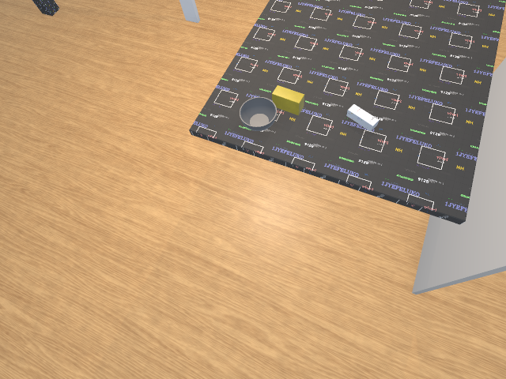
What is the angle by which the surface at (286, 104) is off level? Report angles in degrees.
~90 degrees
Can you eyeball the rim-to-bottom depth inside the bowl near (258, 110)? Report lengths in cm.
~4.7 cm
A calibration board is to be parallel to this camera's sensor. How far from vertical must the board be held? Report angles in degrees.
~64 degrees
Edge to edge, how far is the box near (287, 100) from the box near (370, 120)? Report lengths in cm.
~13.5 cm
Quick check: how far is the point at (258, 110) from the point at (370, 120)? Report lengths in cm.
~34.0 cm
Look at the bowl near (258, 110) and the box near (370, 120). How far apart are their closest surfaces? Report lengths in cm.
~21.4 cm
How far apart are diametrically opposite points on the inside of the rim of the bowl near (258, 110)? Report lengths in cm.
~10.8 cm
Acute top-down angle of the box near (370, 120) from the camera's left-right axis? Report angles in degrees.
~46 degrees
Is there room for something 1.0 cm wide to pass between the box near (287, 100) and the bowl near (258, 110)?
Yes
